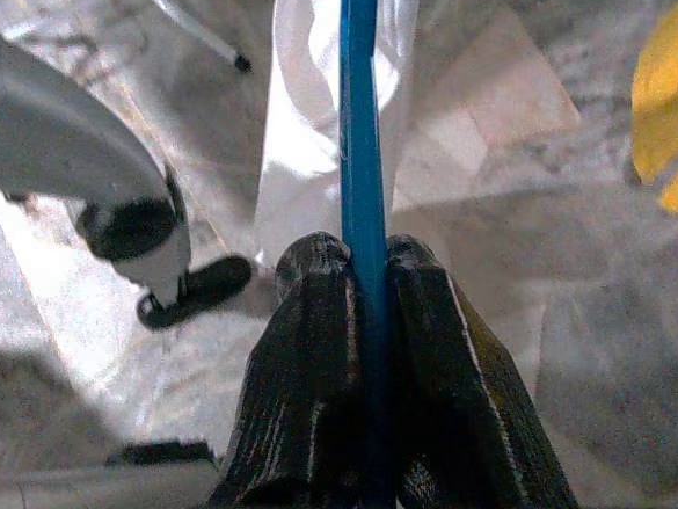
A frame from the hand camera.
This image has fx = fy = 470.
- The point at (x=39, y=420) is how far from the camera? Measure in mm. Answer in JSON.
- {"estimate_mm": 681}
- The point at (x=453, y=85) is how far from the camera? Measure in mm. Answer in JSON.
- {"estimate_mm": 912}
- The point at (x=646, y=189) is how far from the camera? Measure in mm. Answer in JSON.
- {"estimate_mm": 845}
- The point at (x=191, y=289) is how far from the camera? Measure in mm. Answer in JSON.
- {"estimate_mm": 705}
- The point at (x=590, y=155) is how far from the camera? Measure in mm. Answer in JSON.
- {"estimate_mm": 863}
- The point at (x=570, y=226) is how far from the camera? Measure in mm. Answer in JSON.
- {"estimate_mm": 815}
